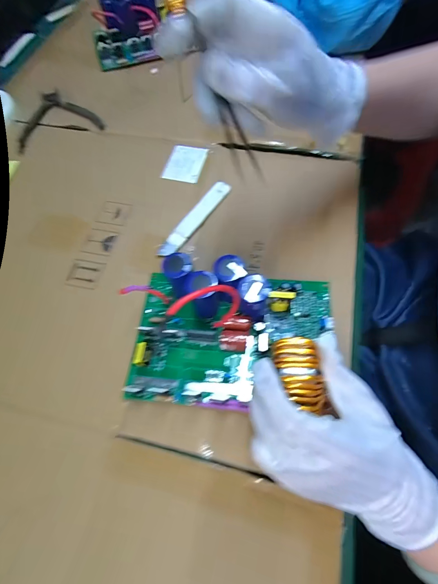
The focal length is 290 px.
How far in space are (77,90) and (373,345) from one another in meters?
0.61

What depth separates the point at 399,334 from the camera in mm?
368

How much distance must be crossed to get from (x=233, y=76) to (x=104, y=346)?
330 millimetres

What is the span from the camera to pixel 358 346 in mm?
385

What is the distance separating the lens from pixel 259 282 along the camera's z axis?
0.27 meters

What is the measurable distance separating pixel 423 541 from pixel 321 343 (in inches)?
5.98

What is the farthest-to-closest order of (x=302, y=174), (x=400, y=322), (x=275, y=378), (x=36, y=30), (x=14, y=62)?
(x=36, y=30)
(x=14, y=62)
(x=302, y=174)
(x=400, y=322)
(x=275, y=378)

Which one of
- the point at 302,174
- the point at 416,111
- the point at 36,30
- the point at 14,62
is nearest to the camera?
the point at 416,111

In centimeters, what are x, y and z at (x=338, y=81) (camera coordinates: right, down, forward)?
(9.1, -16.1, 22.3)

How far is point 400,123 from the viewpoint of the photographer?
0.988 feet

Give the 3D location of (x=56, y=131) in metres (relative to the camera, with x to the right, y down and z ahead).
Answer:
(-0.257, -0.254, 0.459)

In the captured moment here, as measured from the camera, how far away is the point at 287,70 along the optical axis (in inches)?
7.74

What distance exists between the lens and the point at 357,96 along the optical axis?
0.23m

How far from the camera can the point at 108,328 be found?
0.39 m

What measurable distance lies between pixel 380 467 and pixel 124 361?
30.2 cm

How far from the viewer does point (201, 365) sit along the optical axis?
286 millimetres

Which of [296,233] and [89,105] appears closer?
[296,233]

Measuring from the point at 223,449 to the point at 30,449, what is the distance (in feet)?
0.74

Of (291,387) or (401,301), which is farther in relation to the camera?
(401,301)

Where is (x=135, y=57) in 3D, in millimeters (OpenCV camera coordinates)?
(-150, -422, 524)

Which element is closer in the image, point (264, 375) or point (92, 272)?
point (264, 375)

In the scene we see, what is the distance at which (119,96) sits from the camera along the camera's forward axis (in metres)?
0.47

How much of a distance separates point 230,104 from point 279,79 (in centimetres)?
3.6
